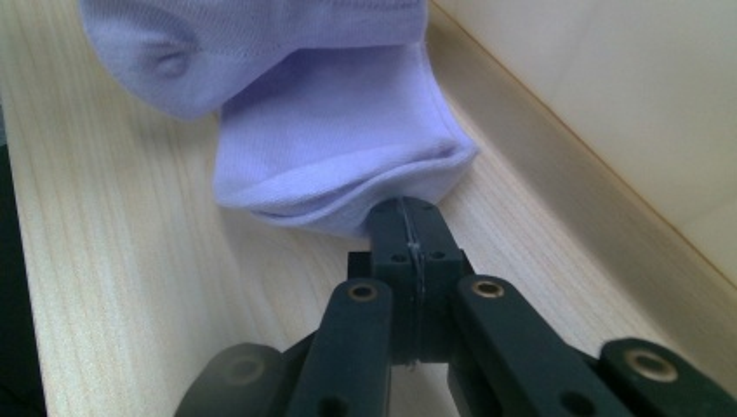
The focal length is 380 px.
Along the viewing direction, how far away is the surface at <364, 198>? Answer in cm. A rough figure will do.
9
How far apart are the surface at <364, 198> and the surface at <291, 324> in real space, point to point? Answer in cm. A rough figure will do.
5
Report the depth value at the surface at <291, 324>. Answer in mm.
113
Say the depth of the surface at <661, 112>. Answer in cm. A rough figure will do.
10
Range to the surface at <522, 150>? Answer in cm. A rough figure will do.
14
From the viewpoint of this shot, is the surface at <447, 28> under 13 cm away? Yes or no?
No
